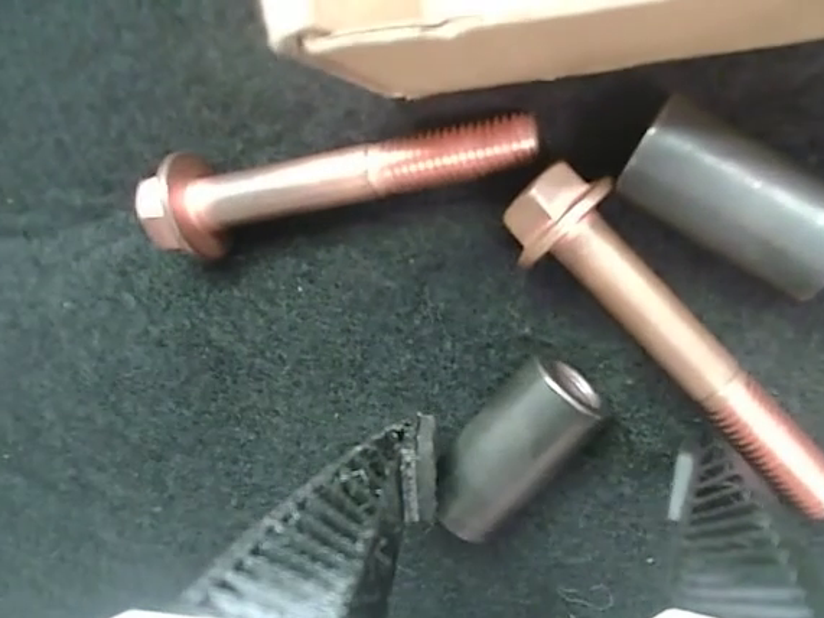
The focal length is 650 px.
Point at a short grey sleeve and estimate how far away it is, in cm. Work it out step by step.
Location: (521, 448)
Endpoints: (439, 519), (582, 376)
Span in pixels = √((582 − 439)² + (519 − 376)²) = 202 px
Actual span ≈ 4.0 cm
Distance from the camera = focal length × actual span ÷ span in pixels = 650 × 4.0 ÷ 202 = 12.9 cm
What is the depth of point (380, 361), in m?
0.146
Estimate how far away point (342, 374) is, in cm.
14.8
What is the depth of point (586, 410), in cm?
11.6
